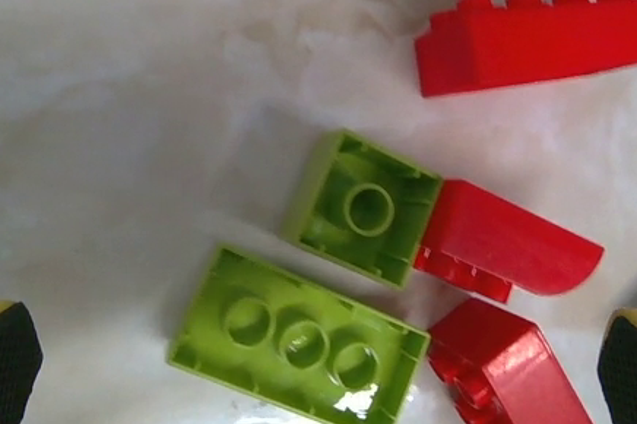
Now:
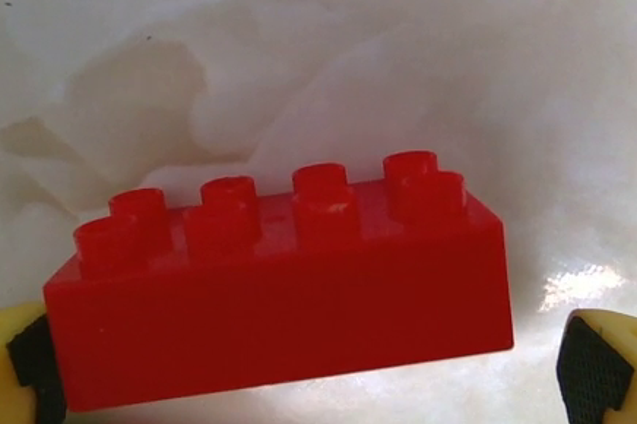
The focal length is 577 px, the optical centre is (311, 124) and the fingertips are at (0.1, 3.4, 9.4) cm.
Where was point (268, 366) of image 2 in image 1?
[547, 68]
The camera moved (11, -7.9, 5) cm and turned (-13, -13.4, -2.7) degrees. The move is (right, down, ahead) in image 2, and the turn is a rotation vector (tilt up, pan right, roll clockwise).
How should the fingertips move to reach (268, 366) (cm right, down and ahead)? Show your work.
In image 1: (547, 68)
Lens distortion: small
Corrected for the turn = (547, 68) rotated by (13, 13.4, 2.7) degrees = (750, -71)
Shift in x = 750 − 268 = 482 px
Pixels from centre = 750 − 311 = 439 px
Depth = (focal length × move right − pixels from centre × move ahead) ÷ shift = (577 × 11 − 439 × 5) ÷ 482 = (6347 − 2195) ÷ 482 = 4152 ÷ 482 = 8.6 cm
Right of the camera = (x − centre x) × depth ÷ focal length = (268 − 311) × 8.6 ÷ 577 = -0.6 cm
Down from the camera = (y − centre y) × depth ÷ focal length = (366 − 124) × 8.6 ÷ 577 = 3.6 cm
Offset = (right, down, depth) − fingertips = (-0.6, 3.6, 8.6) − (0.1, 3.4, 9.4) = (-0.7, 0.2, -0.8) cm
Would the fingertips close on that exact spot? yes
